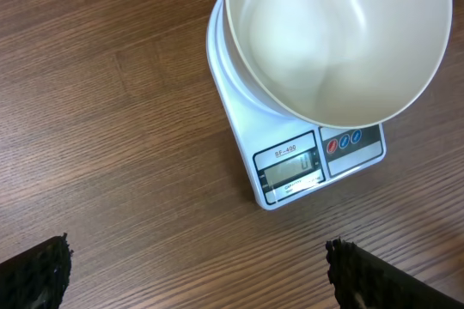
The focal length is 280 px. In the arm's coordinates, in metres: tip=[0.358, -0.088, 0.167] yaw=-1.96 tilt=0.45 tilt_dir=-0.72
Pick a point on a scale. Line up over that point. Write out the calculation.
Scale: pixel (274, 137)
Spot straight below the gripper: (176, 183)
Error right in the image ≈ 0.090 m
Error up in the image ≈ 0.046 m
Image right, in the arm's axes = (cos(yaw), sin(yaw)) = (cos(-1.96), sin(-1.96)) = (-0.379, -0.925)
Image up, in the arm's axes = (-sin(yaw), cos(yaw)) = (0.925, -0.379)
Move = error right * image right + error up * image up = 0.090 * (-0.379, -0.925) + 0.046 * (0.925, -0.379) = (0.008, -0.101) m
Goal = tip + move = (0.358, -0.088) + (0.008, -0.101) = (0.366, -0.189) m
Distance to move = sqrt(0.008^2 + (-0.101)^2) = 0.101 m
Lined up before the move (within 0.02 m)? 0.101 >= 0.02, so no
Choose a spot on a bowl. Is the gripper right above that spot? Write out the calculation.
Bowl: pixel (334, 51)
Spot straight below the gripper: (176, 183)
Error right in the image ≈ 0.140 m
Error up in the image ≈ 0.125 m
Image right, in the arm's axes = (cos(yaw), sin(yaw)) = (cos(-1.96), sin(-1.96)) = (-0.379, -0.925)
Image up, in the arm's axes = (-sin(yaw), cos(yaw)) = (0.925, -0.379)
Move = error right * image right + error up * image up = 0.140 * (-0.379, -0.925) + 0.125 * (0.925, -0.379) = (0.063, -0.177) m
Goal = tip + move = (0.358, -0.088) + (0.063, -0.177) = (0.421, -0.265) m
Distance to move = sqrt(0.063^2 + (-0.177)^2) = 0.188 m
Lined up (within 0.02 m)? 0.188 >= 0.02, so no
